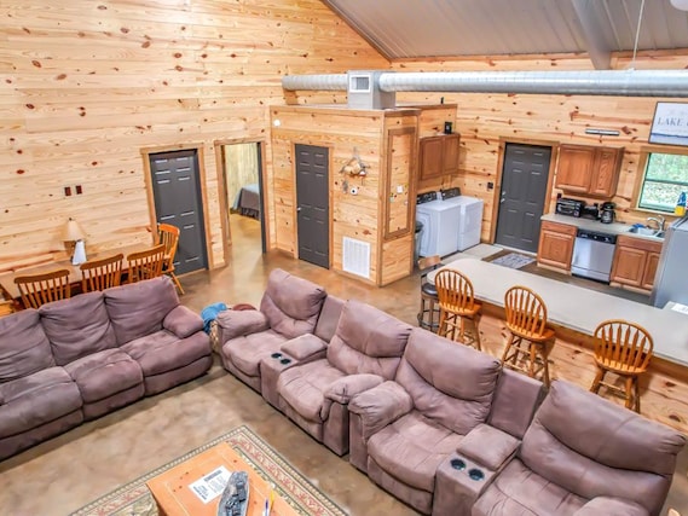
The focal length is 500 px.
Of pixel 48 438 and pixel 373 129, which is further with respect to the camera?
pixel 373 129

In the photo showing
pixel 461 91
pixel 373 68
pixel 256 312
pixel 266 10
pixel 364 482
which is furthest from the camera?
pixel 373 68

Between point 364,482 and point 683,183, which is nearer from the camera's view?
point 364,482

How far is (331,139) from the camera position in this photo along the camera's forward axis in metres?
7.56

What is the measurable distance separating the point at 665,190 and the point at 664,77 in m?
2.91

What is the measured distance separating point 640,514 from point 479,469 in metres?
0.91

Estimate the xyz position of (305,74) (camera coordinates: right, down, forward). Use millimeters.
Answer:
(-665, -3148, 8493)

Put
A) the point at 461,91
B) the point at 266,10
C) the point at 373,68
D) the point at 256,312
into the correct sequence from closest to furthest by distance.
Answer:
the point at 256,312, the point at 461,91, the point at 266,10, the point at 373,68

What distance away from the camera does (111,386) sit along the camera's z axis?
4473 millimetres

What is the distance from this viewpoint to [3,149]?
5.82 m

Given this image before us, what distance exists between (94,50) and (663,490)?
725cm

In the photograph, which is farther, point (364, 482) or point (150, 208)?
point (150, 208)

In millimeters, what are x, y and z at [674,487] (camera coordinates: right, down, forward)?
(2527, 1760, 3829)

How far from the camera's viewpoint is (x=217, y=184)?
789cm

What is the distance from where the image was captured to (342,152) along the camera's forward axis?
24.6 feet

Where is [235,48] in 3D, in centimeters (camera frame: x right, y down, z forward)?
(-166, -319, 756)

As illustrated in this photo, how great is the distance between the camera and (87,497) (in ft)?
12.1

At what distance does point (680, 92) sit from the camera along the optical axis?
4.85 metres

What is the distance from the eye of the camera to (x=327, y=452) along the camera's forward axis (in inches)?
163

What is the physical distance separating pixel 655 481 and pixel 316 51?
25.7ft

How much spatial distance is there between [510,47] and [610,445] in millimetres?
6769

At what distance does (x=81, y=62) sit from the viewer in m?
6.20

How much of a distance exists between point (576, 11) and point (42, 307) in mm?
6837
